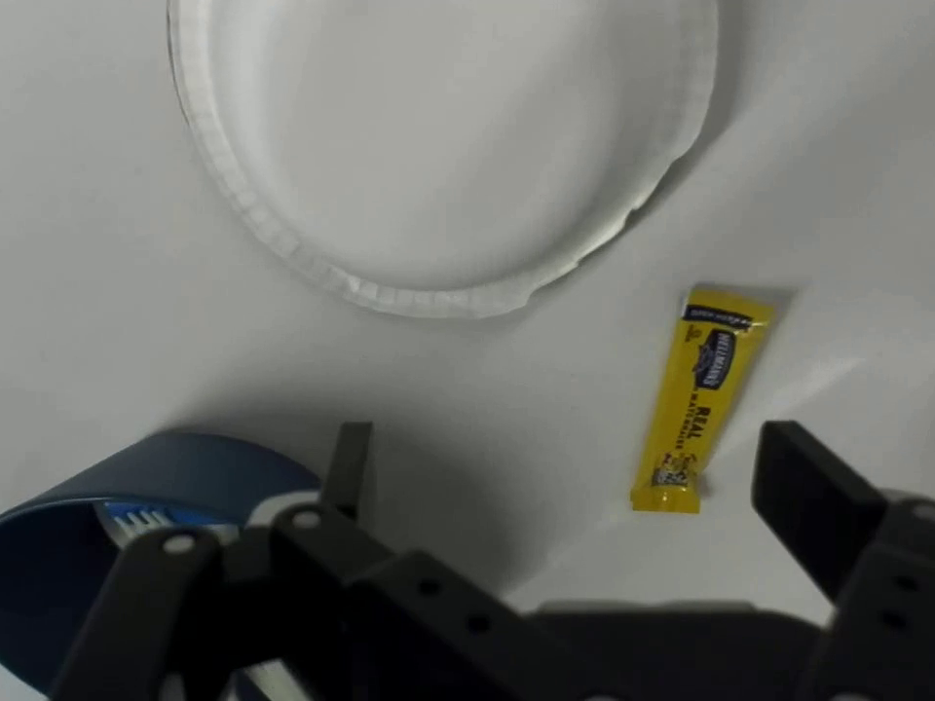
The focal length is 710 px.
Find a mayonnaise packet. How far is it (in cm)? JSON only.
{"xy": [698, 410], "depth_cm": 27.5}
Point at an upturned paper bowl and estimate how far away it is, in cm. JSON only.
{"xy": [440, 157], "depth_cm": 18.3}
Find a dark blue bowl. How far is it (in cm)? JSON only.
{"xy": [211, 468], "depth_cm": 27.3}
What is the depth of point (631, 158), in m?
0.195
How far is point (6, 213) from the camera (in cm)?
25.4
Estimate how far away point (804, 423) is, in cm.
27.9
